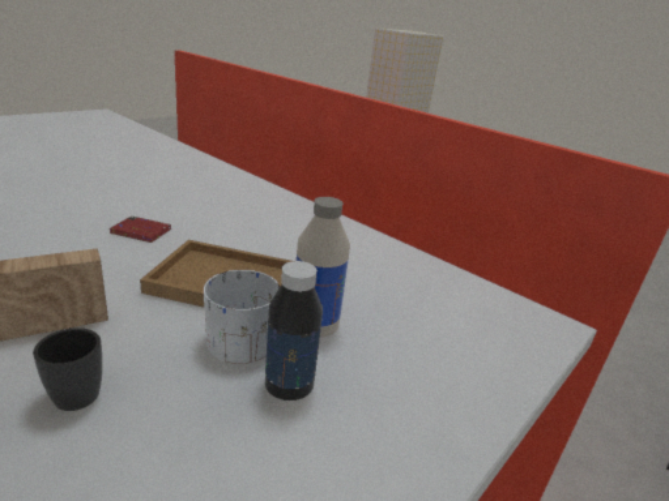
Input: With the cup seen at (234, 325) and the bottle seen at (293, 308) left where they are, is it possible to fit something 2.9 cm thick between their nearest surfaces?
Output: No
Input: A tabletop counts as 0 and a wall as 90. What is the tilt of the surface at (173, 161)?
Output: Roughly 0°
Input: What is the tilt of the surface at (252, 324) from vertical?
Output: Roughly 1°
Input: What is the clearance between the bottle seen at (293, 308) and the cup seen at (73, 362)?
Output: Roughly 14.3 cm
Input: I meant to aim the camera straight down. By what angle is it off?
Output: Roughly 63°
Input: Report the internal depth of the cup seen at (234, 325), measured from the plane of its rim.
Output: Roughly 6.5 cm
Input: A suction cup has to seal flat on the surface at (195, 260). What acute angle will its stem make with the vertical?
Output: Roughly 0°
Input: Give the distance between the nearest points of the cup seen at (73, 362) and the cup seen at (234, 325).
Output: Roughly 9.9 cm
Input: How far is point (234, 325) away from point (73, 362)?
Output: Roughly 14.0 cm
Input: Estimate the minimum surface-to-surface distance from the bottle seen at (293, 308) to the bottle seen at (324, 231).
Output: Roughly 5.4 cm
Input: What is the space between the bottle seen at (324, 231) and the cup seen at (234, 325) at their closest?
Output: Roughly 2.5 cm
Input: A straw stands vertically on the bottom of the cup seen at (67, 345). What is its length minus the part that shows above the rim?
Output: Roughly 5.2 cm
